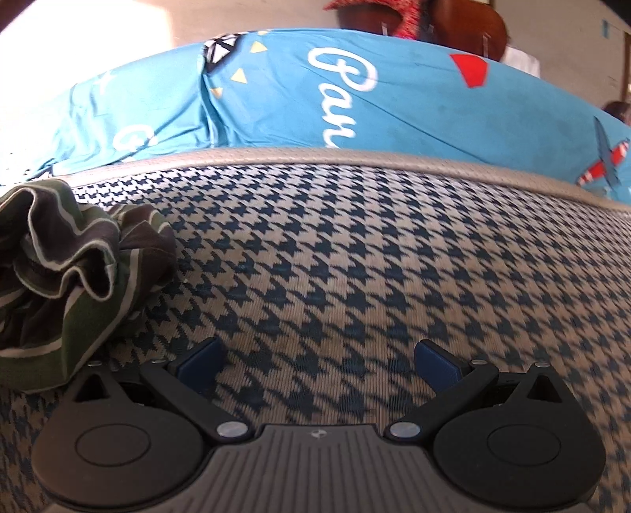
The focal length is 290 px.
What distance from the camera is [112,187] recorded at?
0.303 m

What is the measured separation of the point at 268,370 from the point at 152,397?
83 mm

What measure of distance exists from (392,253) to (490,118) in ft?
0.894

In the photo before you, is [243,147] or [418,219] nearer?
[418,219]

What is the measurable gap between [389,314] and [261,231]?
12.0 cm

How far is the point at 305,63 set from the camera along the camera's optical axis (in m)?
0.291

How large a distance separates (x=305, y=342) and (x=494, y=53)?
3.729 feet

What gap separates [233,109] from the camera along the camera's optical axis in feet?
1.040

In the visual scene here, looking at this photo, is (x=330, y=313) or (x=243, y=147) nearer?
(x=330, y=313)

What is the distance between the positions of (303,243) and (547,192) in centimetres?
35.9

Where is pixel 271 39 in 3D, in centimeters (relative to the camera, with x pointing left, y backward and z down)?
(5.9, -27.9, -29.3)

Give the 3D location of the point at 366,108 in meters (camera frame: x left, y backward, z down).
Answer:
(-0.058, -0.315, -0.200)

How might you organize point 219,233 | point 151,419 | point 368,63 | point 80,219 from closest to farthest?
point 151,419 → point 80,219 → point 219,233 → point 368,63

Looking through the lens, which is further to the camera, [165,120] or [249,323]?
[165,120]

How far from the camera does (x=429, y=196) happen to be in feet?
0.922

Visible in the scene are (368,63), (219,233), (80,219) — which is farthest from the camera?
(368,63)

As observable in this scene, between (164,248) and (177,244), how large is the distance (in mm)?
53

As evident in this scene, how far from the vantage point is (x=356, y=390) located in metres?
0.145

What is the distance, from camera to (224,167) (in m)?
0.316

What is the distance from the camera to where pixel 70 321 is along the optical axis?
114 millimetres

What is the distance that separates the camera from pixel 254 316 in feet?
0.584

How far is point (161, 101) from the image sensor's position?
0.308 m

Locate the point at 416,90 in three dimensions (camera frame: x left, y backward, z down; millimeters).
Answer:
(-122, -299, -226)
